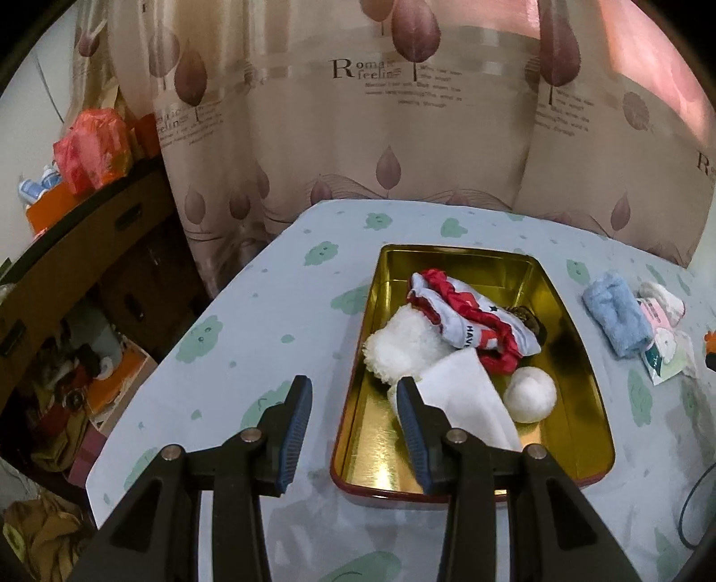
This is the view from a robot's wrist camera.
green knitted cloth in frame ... No
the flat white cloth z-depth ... 14.6 cm
